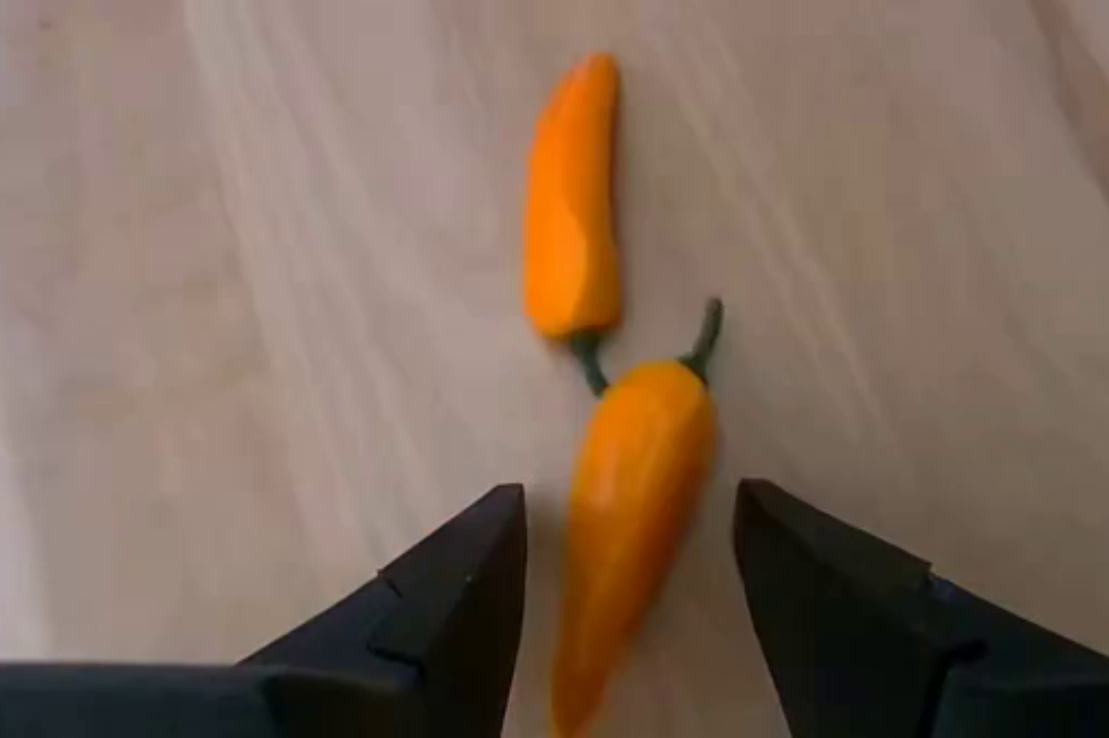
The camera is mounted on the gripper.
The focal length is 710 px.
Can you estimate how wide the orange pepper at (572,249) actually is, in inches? 0.5 in
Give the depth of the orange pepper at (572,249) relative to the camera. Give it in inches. 4.3 in
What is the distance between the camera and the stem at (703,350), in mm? 114 mm
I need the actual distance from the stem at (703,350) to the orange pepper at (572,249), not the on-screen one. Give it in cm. 2.6 cm
